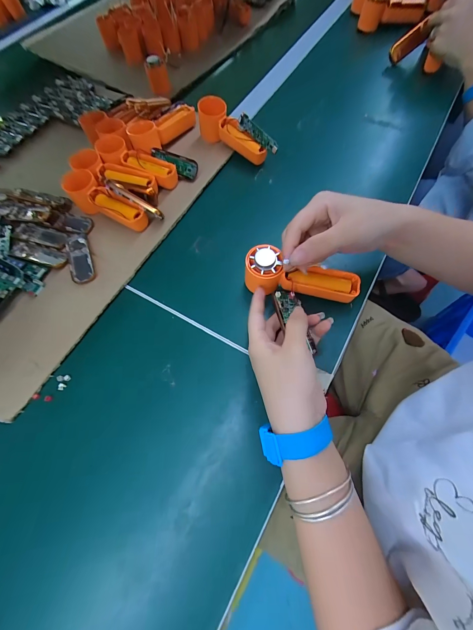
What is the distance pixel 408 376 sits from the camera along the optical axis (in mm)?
388

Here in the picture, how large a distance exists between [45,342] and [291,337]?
0.940 feet

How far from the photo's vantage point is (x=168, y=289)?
331mm

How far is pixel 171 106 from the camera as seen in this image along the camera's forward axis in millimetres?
452

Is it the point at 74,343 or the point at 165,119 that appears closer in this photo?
the point at 74,343

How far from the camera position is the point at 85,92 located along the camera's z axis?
504 mm

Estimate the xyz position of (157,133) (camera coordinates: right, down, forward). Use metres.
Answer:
(-0.124, -0.282, 0.403)

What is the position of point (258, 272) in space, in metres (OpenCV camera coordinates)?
(0.024, -0.047, 0.282)

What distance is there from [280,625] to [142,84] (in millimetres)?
1488

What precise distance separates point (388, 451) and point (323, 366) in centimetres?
9.5

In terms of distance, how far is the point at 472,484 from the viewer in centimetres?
17.3

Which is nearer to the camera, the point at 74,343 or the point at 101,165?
the point at 74,343

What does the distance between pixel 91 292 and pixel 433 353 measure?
1.684 ft

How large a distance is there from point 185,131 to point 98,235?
0.234 meters

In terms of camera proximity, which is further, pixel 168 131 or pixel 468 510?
pixel 168 131

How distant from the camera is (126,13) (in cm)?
55.5

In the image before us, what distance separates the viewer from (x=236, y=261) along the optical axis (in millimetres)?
359

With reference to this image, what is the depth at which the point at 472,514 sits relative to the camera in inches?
6.00

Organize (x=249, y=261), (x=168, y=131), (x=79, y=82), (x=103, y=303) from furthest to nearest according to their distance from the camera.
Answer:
(x=79, y=82) > (x=168, y=131) > (x=103, y=303) > (x=249, y=261)

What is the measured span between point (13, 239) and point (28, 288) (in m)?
0.093

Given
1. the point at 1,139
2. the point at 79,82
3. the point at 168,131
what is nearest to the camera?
the point at 168,131

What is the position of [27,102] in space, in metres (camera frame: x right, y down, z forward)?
(-0.404, -0.410, 0.501)

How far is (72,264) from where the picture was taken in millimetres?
344
